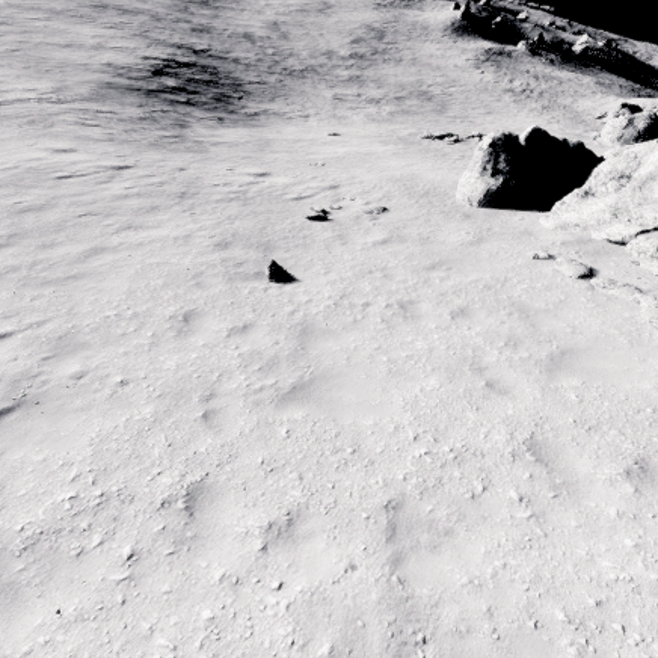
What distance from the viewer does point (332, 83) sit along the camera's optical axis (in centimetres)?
5436

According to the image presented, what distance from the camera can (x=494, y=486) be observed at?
5.79 m

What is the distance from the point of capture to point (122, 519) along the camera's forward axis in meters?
5.14

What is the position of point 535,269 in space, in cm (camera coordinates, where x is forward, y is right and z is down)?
(1140, 468, -139)

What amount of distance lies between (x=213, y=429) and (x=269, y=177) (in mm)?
15023

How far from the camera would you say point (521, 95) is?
62357mm

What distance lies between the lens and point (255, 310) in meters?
9.24

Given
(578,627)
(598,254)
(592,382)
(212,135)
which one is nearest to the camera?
(578,627)

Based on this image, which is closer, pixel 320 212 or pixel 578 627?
pixel 578 627

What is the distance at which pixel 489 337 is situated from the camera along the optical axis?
28.7 ft

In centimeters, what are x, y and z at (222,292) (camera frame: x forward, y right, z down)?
(977, -221, -78)

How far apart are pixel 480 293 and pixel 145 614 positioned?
8.32 metres

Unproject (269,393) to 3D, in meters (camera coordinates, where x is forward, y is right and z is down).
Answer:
(7.15, -0.90, 0.94)

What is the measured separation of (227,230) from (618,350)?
30.8 feet

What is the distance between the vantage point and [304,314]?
9.23 metres

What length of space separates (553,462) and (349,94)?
5333 cm

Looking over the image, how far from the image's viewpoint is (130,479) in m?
5.61

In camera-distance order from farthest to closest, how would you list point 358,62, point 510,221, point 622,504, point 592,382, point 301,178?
point 358,62, point 301,178, point 510,221, point 592,382, point 622,504

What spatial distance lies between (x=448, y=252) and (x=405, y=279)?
7.25ft

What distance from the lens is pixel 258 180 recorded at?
61.1ft

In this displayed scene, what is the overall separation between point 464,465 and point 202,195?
42.5 feet

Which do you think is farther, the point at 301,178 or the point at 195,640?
the point at 301,178

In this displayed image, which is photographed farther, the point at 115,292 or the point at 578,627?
the point at 115,292
